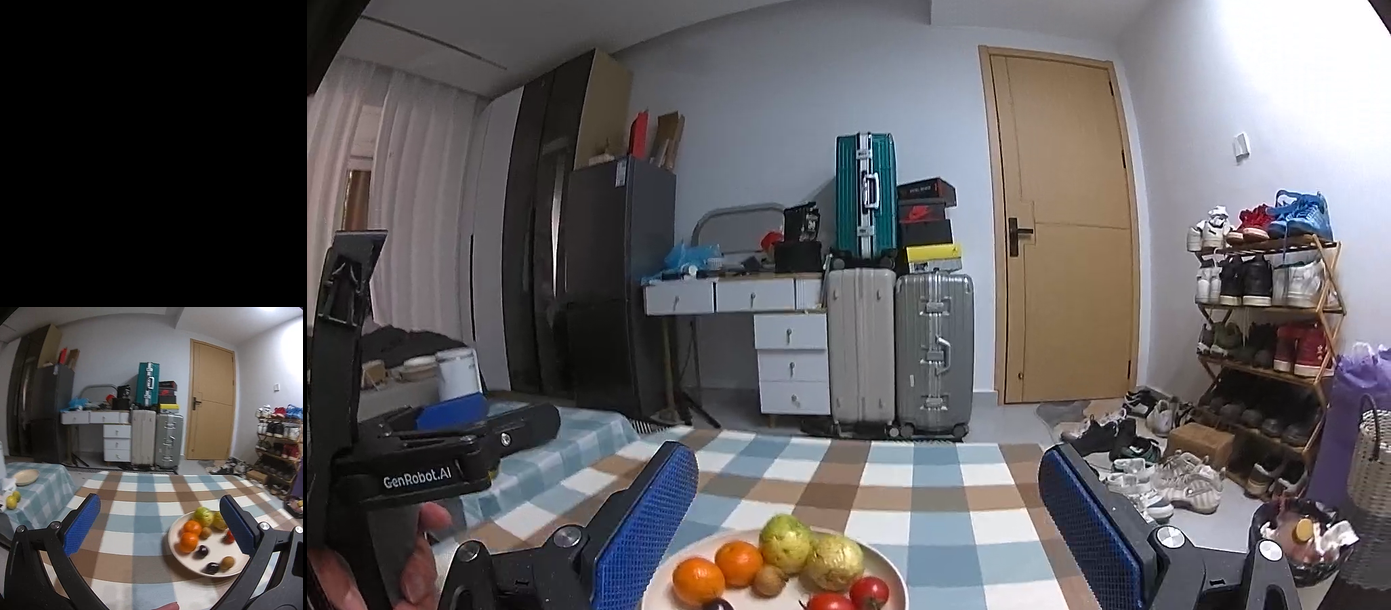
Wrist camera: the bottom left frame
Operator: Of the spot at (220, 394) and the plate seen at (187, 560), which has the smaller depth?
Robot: The plate seen at (187, 560)
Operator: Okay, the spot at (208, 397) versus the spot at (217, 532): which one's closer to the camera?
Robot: The spot at (217, 532)
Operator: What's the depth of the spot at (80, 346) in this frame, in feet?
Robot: Approx. 6.5 feet
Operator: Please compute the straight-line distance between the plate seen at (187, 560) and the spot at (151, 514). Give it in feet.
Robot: Approx. 0.6 feet
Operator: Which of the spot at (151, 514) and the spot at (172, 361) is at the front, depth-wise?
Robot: The spot at (151, 514)
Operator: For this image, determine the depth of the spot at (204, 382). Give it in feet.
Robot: Approx. 8.2 feet
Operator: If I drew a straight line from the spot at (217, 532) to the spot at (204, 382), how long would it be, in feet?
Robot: Approx. 9.7 feet
